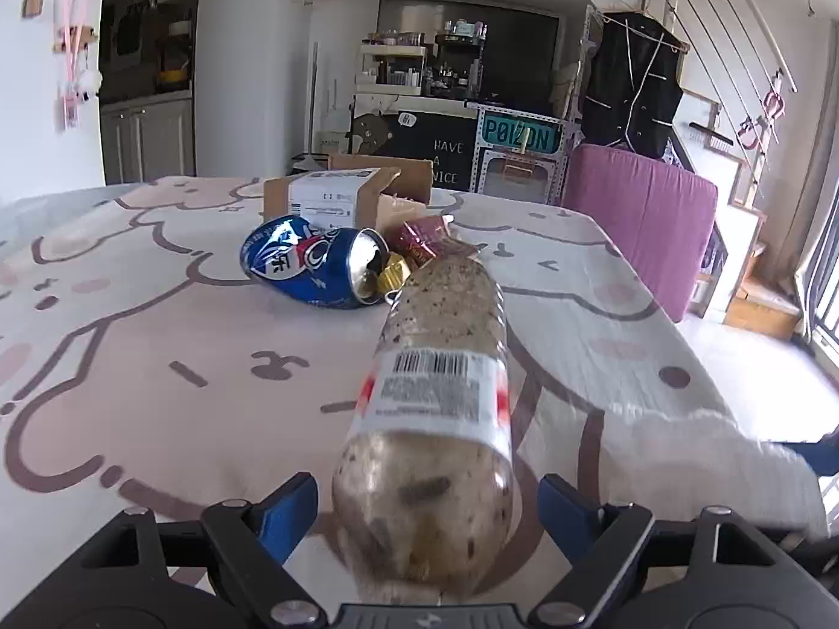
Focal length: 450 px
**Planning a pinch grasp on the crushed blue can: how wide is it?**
2.1 inches

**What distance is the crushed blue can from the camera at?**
11.4 inches

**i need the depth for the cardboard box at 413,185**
15.1 inches

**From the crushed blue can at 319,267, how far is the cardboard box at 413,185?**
5.9 inches

